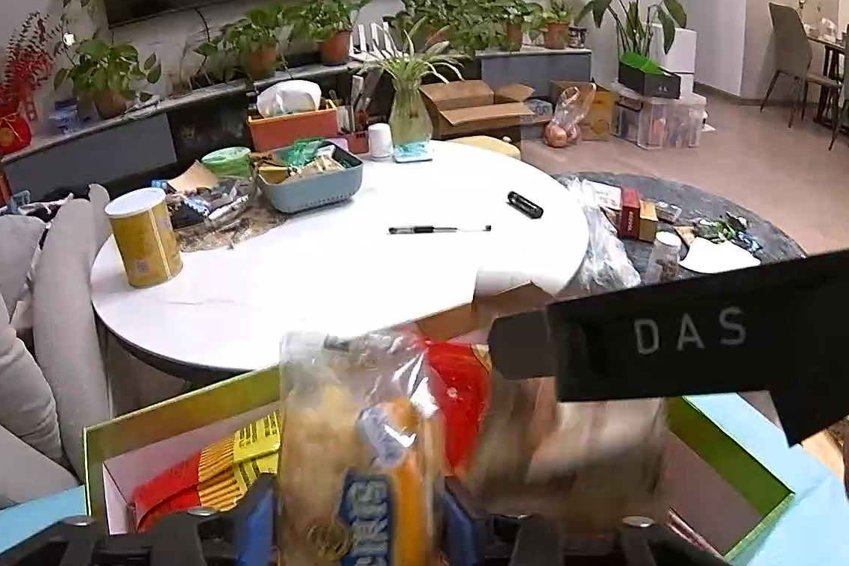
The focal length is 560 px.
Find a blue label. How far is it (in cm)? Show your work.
Position in the image: (362, 493)
Edge pixels: (348, 537), (393, 537)
Size in the image = 393 - 348 = 45 px
Actual size ~ 1.0 cm
Distance from the camera = focal length * actual size / size in the image = 560 * 1.0 / 45 = 12.4 cm
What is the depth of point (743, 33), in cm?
269.8
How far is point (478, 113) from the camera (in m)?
1.942
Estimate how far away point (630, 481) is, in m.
0.141
